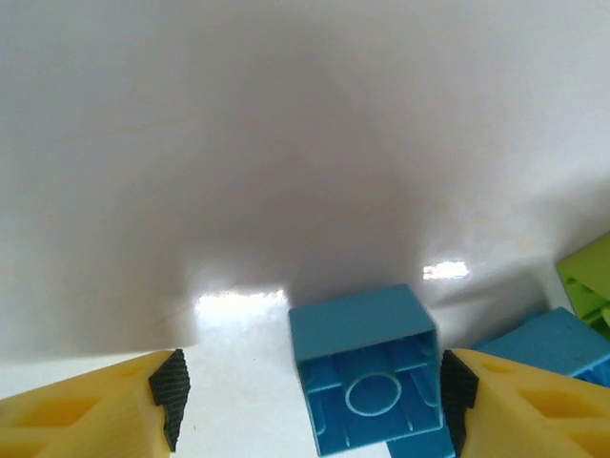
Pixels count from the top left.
Input: Which direction, left or right from the camera's perspective, does the blue brick @ 365,348 travel if someone pushes it directly away from the lime green brick @ 585,269?
Options: right | left
Output: left
Input: Which way in the image should the blue brick @ 365,348 be dragged so it ends up nearer the lime green brick @ 585,269, left or right?
Options: right | left
Output: right
